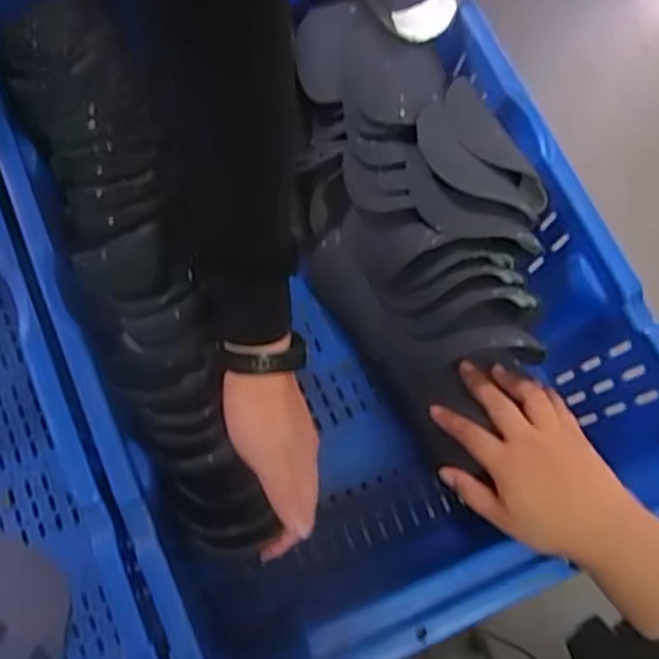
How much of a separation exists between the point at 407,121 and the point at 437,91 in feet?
0.121

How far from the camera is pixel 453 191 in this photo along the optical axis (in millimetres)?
581

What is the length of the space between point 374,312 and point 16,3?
17.03 inches

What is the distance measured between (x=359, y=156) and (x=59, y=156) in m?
0.270

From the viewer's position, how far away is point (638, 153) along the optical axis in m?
1.968

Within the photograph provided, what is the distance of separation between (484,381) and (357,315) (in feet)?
0.526

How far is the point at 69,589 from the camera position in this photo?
60.2cm

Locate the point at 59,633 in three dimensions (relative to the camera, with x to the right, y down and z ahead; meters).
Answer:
(-0.238, 0.268, 0.589)

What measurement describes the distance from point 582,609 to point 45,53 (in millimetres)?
1080

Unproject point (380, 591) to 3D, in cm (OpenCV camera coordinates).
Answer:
(4.4, 23.7, 63.0)

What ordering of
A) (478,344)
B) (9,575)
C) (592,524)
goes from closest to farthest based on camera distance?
1. (592,524)
2. (478,344)
3. (9,575)

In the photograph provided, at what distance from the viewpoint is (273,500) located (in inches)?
19.19

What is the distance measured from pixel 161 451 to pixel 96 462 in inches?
2.10

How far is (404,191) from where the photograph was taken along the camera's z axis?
0.602m

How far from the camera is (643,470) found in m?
0.624

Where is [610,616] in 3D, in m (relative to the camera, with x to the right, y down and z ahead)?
(0.192, 0.200, 0.495)

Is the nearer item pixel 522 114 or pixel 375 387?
pixel 522 114

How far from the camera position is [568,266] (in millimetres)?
624

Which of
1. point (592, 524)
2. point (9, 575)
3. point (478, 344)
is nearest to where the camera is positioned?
point (592, 524)

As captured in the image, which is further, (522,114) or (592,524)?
(522,114)

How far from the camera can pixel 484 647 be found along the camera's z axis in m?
1.178

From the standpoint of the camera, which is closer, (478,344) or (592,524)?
(592,524)

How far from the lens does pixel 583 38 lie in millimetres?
1984
